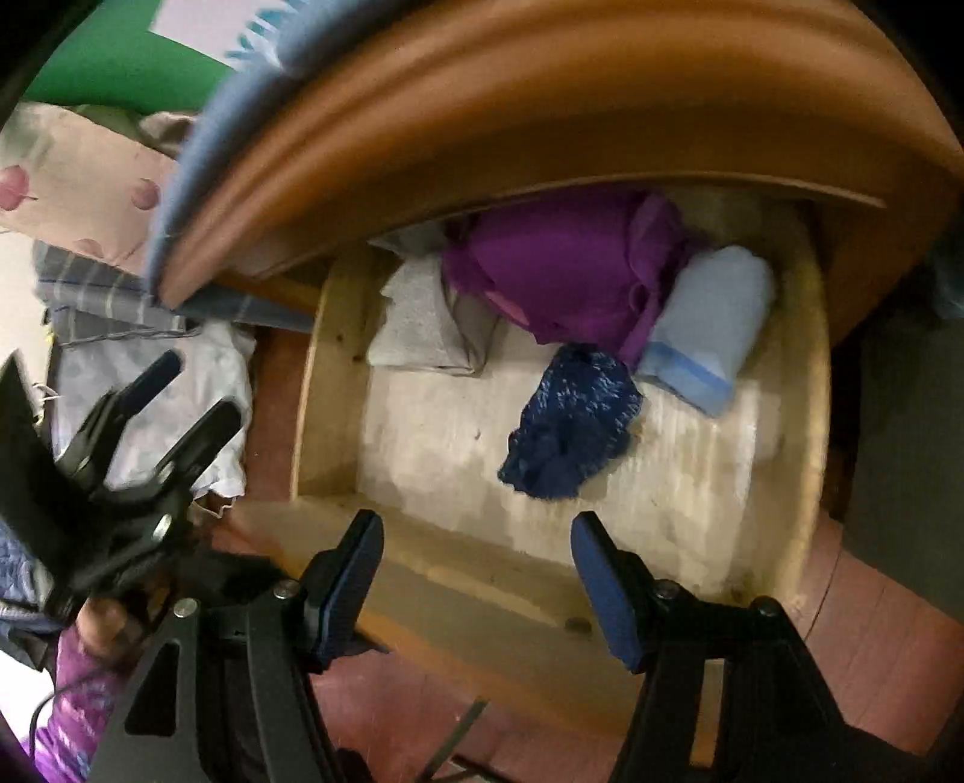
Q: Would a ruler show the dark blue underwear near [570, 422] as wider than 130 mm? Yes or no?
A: no
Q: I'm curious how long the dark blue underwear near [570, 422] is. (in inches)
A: around 3.7 in
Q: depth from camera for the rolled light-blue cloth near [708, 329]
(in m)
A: around 0.161 m
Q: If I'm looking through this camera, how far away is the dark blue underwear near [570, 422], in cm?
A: around 20.5 cm
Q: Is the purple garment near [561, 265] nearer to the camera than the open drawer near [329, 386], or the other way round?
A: the purple garment
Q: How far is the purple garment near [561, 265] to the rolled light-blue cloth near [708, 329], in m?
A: around 0.089 m
